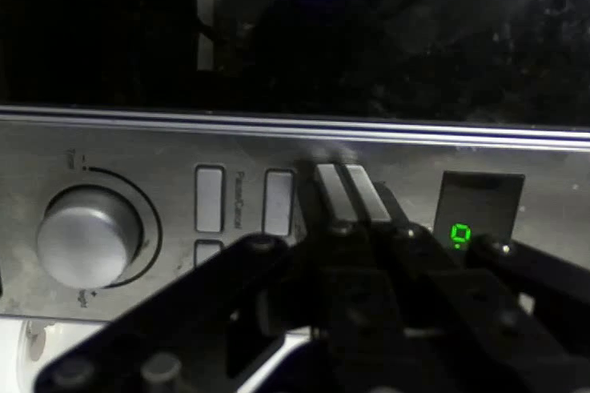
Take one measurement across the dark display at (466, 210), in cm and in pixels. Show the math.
Physical size: about 2.5 cm
Edges: (436, 209), (516, 213)
Size in the image = sqrt((516 - 436)^2 + (213 - 209)^2) = 80 px
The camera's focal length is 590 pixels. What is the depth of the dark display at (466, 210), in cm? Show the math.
Depth = focal length * physical size / size in the image = 590 * 2.5 / 80 = 18.4 cm
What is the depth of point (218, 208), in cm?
18.9
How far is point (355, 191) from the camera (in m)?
0.15
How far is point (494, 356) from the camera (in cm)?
8.9
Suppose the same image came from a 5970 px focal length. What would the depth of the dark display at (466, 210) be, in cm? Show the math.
Depth = focal length * physical size / size in the image = 5970 * 2.5 / 80 = 186.6 cm
